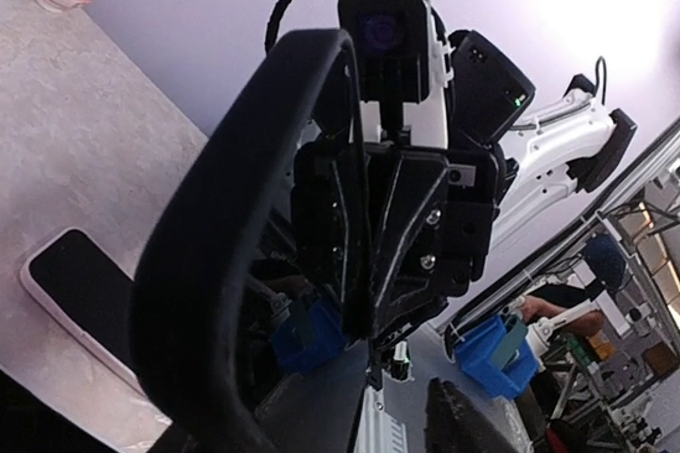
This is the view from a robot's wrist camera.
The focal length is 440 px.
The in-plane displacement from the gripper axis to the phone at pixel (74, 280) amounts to 7 in to the left and 3 in down.
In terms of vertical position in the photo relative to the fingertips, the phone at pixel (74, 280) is further up.
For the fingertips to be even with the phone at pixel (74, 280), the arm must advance 6 in.
